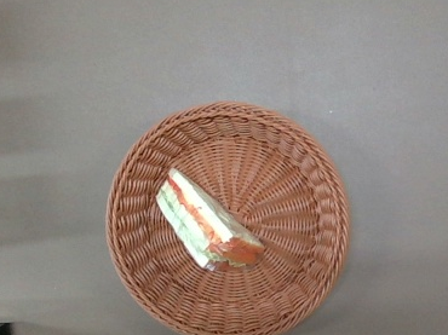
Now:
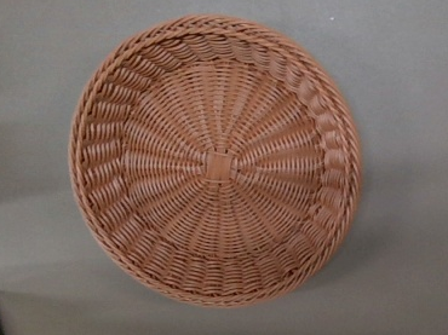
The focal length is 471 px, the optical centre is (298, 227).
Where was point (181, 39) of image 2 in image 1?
[211, 119]
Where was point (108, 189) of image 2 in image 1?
[134, 235]
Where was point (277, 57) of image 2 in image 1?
[287, 138]
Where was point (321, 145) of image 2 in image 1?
[317, 210]
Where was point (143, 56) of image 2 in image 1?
[179, 129]
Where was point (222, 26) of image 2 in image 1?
[246, 111]
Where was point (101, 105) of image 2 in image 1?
[139, 165]
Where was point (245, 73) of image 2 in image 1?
[258, 148]
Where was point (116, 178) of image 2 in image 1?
[142, 226]
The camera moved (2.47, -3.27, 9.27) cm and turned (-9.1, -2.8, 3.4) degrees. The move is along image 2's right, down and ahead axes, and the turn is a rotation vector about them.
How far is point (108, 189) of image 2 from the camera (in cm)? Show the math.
Same point in image 1: (134, 235)
Lens distortion: small
Without the rotation = (134, 235) rotated by (9.1, 2.8, -3.4) degrees = (157, 169)
Parallax in x = 157 − 108 = 49 px
Pixels from centre = 157 − 298 = -141 px
Depth = (focal length × move right − pixels from centre × move ahead) / parallax = (471 × 2.47 − (-141) × 9.27) / 49 = (1163.37 − (-1307.07)) / 49 = 2470.44 / 49 = 50.4 cm
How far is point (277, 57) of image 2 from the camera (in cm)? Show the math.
Same point in image 1: (287, 138)
Lens distortion: small
Without the rotation = (287, 138) rotated by (9.1, 2.8, -3.4) degrees = (302, 58)
Parallax in x = 302 − 277 = 25 px
Pixels from centre = 302 − 298 = 4 px
Depth = (focal length × move right − pixels from centre × move ahead) / parallax = (471 × 2.47 − 4 × 9.27) / 25 = (1163.37 − 37.08) / 25 = 1126.29 / 25 = 45.1 cm
